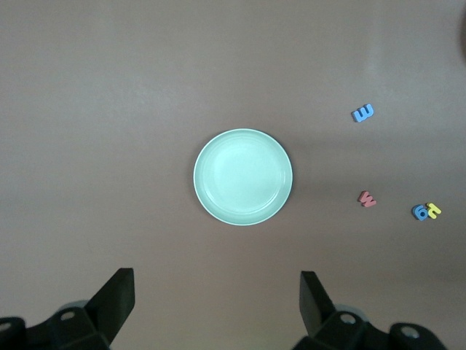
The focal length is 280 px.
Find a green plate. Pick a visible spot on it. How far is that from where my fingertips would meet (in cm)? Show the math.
Where the fingertips would meet: at (217, 285), depth: about 16.4 cm
Green plate: at (244, 177), depth: about 59.1 cm
Ahead = object depth - fingertip depth = 59.1 - 16.4 = 42.7 cm
Right of the fingertips: about 2.9 cm
Down from the fingertips: about -6.4 cm
Distance = sqrt(ahead^2 + right^2 + down^2) = sqrt(42.7^2 + 2.9^2 + (-6.4)^2) = 43.3 cm
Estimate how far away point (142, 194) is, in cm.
60.0
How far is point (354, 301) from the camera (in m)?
0.655
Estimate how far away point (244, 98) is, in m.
0.564
